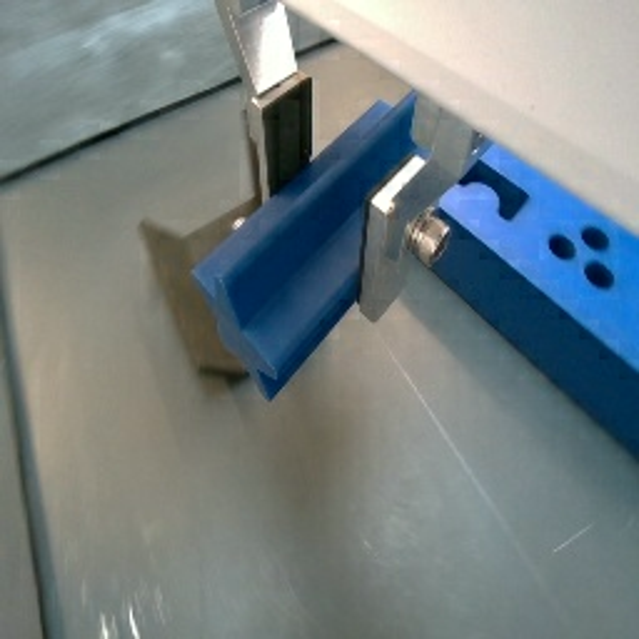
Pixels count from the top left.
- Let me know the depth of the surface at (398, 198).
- 11.0 cm.
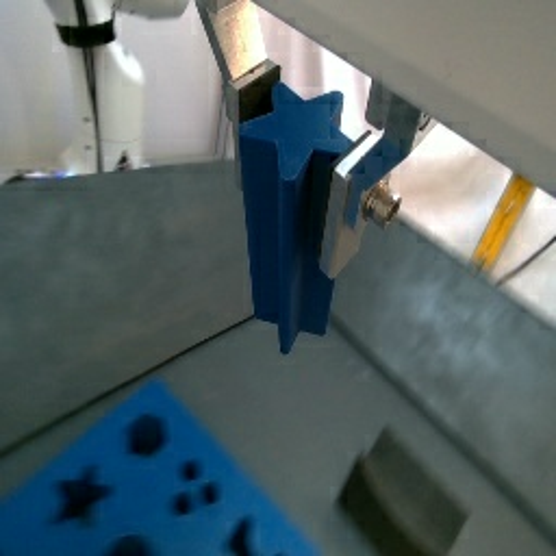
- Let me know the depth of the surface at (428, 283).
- 60.5 cm.
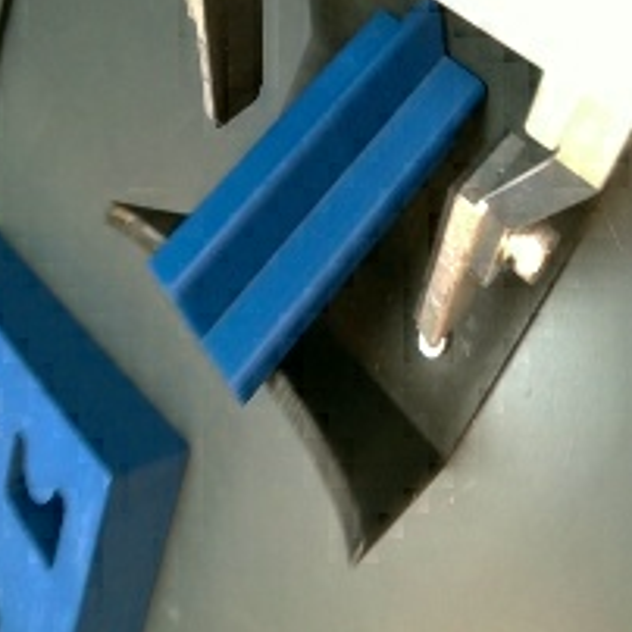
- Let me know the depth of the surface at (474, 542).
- 18.3 cm.
